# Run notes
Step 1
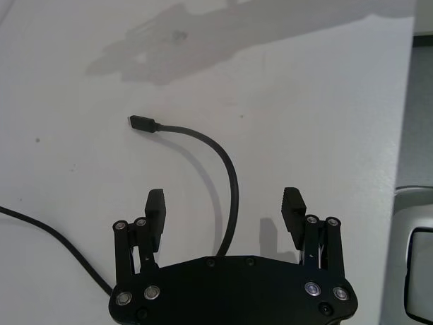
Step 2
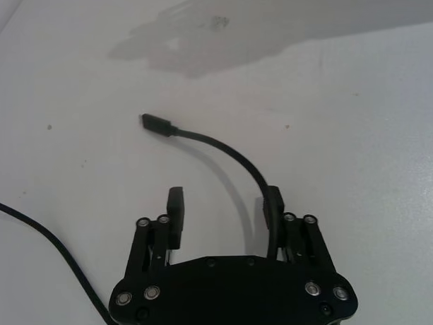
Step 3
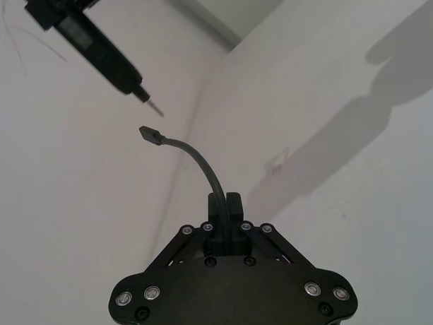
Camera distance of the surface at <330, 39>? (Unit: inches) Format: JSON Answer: {"estimate_in": 19.3}
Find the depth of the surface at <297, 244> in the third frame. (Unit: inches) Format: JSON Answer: {"estimate_in": 10.5}
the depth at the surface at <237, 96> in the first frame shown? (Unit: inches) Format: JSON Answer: {"estimate_in": 9.9}
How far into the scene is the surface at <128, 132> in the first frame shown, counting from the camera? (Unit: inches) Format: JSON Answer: {"estimate_in": 9.6}
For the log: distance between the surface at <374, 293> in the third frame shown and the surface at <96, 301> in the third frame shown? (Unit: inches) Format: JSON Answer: {"estimate_in": 17.0}
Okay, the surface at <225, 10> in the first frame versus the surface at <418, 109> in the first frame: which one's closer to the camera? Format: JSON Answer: {"estimate": "surface at <225, 10> in the first frame"}
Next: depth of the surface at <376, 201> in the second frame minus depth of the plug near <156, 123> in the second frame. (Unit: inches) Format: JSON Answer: {"estimate_in": -1.4}
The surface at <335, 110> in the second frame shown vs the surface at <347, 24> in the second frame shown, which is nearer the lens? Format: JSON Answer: {"estimate": "surface at <335, 110> in the second frame shown"}
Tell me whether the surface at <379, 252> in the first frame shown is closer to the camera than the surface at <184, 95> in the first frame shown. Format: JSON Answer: {"estimate": true}
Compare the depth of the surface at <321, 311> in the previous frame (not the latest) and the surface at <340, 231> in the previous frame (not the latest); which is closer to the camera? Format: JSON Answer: {"estimate": "surface at <321, 311> in the previous frame (not the latest)"}
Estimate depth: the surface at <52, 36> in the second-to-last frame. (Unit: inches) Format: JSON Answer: {"estimate_in": 10.9}
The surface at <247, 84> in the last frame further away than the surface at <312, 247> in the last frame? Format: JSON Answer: {"estimate": true}
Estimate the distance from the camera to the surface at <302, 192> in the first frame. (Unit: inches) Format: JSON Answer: {"estimate_in": 8.0}
